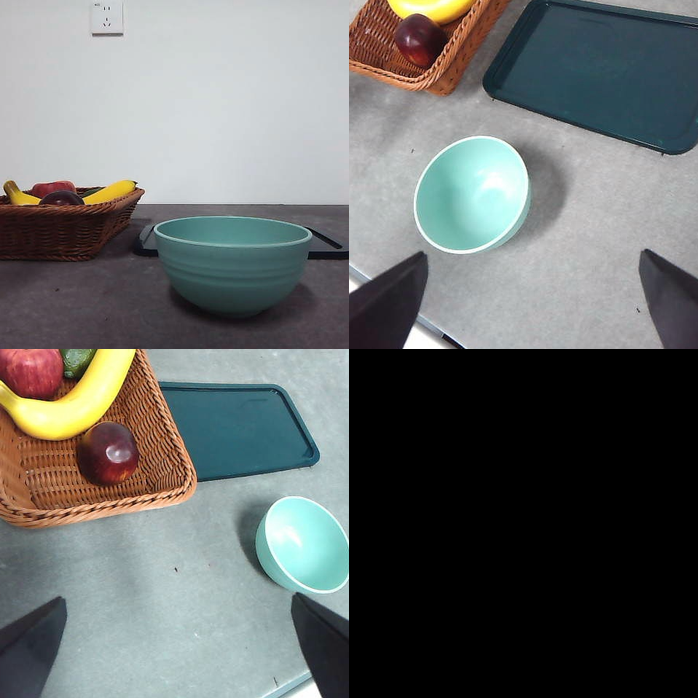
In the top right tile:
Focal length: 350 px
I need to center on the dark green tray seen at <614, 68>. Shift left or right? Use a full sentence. Measured against the claw, the dark green tray seen at <614, 68> lies right.
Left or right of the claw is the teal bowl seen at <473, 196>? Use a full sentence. Relative to the end effector, the teal bowl seen at <473, 196> falls on the left.
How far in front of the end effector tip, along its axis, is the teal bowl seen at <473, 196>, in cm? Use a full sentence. The remaining forward travel before the fingers are even with the teal bowl seen at <473, 196> is 24.9cm.
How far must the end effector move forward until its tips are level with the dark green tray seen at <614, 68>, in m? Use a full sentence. Looking down the gripper's axis, the fingertips are behind the dark green tray seen at <614, 68> by 0.316m.
